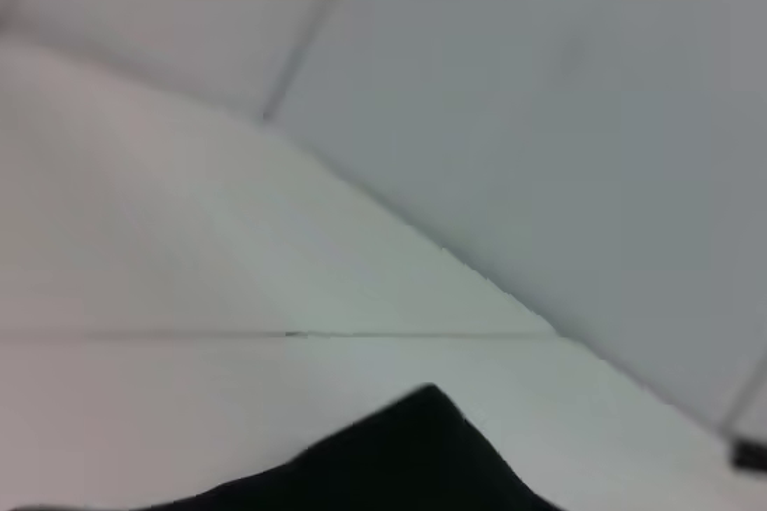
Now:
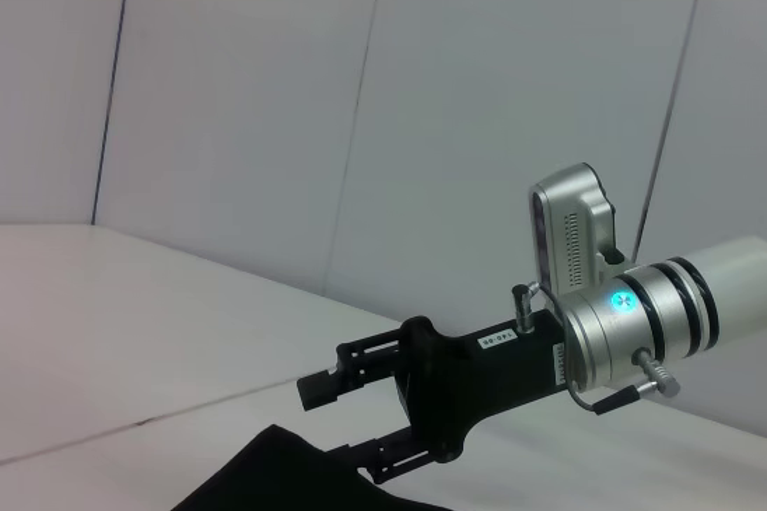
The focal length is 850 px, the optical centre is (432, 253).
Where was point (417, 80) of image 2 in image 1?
[625, 74]
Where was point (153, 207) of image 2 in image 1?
[322, 122]
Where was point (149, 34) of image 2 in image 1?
out of view
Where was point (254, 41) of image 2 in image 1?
out of view
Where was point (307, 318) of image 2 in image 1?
[443, 276]
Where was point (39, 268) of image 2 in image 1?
[212, 149]
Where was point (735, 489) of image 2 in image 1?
out of view
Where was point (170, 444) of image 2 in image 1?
[311, 363]
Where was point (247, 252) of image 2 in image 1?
[398, 193]
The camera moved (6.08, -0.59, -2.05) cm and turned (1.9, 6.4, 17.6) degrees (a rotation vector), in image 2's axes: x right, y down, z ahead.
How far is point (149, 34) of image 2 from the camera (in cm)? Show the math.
Match in image 1: out of view, so can't triangulate
Estimated depth ≈ 115.0 cm
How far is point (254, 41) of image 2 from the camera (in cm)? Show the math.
Match in image 1: out of view, so can't triangulate
Estimated depth ≈ 109.3 cm
